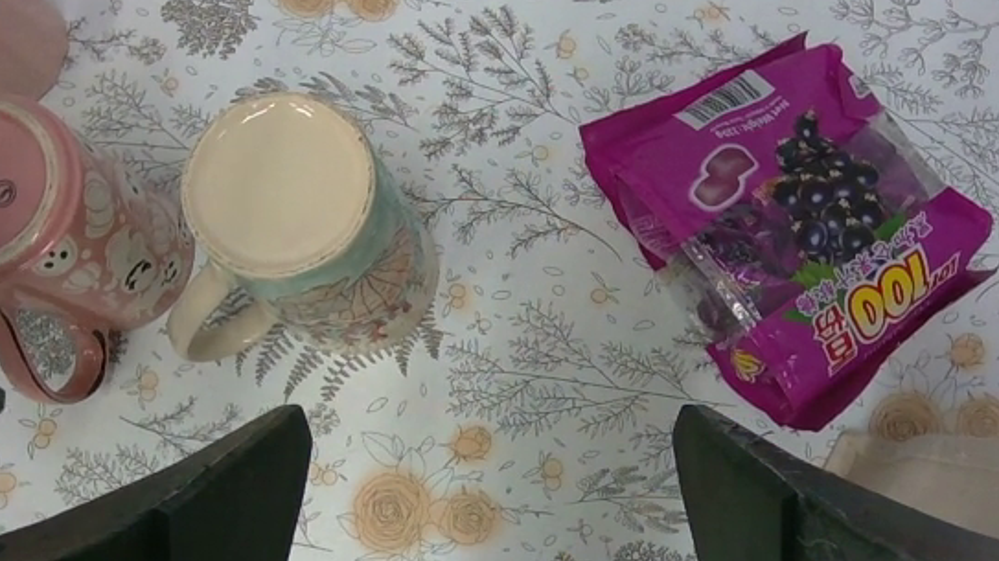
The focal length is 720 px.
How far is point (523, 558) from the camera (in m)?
0.378
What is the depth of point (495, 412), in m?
0.391
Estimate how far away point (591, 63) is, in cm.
42.2
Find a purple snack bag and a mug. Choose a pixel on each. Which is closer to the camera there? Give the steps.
Purple snack bag: at (808, 232), depth ≈ 32.6 cm
Mug: at (19, 219), depth ≈ 29.4 cm
Comparison: 29.4 < 32.6
Closer to the camera: mug
